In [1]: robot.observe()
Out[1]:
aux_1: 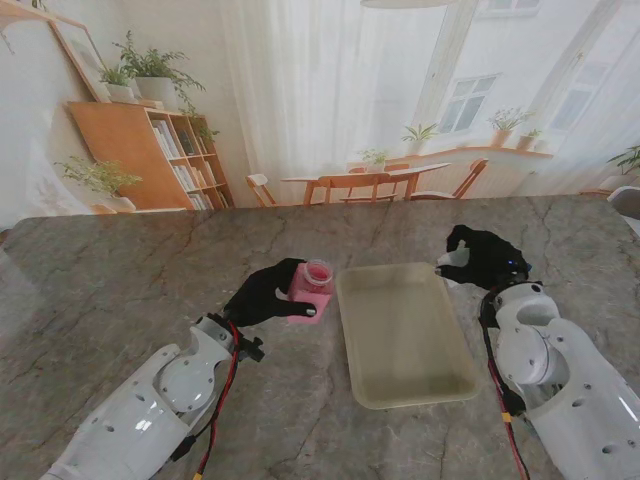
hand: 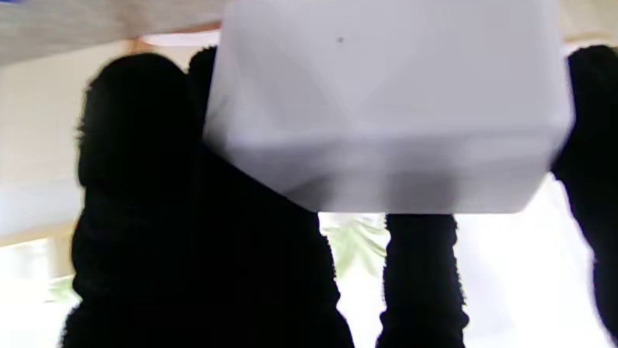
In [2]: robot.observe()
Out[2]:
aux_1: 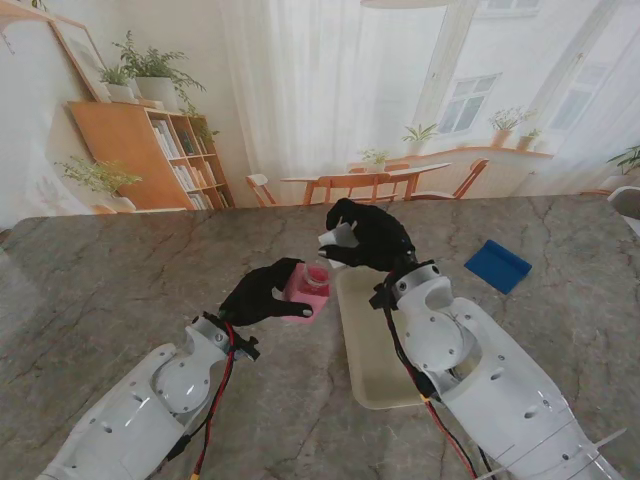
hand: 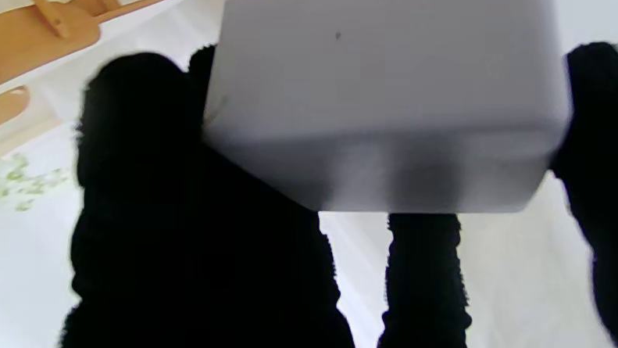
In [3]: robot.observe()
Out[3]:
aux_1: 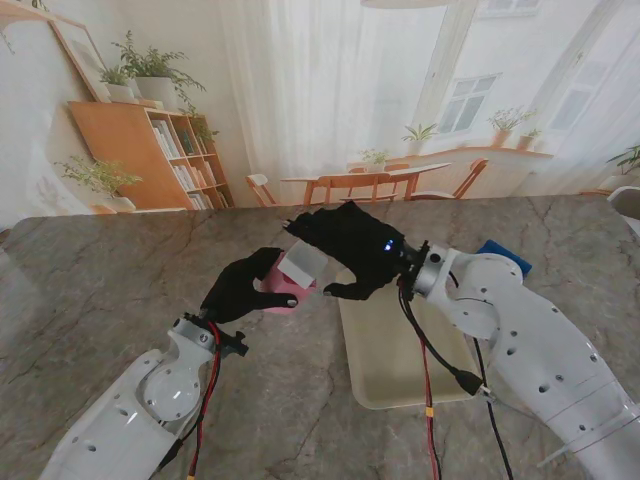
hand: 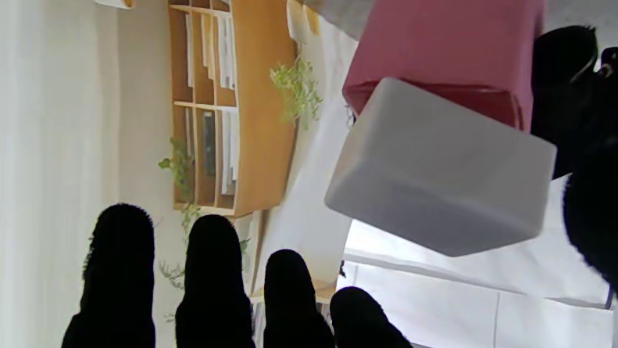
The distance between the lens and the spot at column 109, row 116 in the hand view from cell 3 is 40 cm.
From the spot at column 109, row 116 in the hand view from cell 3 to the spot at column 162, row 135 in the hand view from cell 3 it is 6 cm.
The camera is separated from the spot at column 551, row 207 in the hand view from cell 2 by 53 cm.
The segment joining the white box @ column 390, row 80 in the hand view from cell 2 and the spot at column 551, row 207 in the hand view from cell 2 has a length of 56 cm.
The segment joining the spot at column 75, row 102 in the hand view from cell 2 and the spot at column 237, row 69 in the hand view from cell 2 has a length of 32 cm.
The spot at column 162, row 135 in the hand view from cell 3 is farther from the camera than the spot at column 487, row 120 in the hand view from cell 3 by 32 cm.
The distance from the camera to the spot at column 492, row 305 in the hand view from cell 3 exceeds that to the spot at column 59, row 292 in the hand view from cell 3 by 145 cm.
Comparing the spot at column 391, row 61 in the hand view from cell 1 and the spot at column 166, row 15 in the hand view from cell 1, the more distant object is the spot at column 166, row 15 in the hand view from cell 1.
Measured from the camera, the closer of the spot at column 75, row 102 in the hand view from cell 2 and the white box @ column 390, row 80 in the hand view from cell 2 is the white box @ column 390, row 80 in the hand view from cell 2.
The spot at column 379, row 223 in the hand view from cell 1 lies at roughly 39 cm from the camera.
